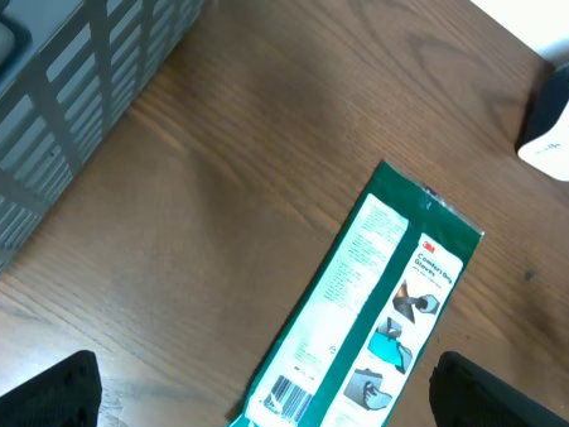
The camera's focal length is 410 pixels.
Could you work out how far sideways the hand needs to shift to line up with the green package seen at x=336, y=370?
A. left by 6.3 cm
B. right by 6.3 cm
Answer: B
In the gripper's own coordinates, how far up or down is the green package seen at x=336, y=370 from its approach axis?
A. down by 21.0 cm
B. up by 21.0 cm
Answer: A
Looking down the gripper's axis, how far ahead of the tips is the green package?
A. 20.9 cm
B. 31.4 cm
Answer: A
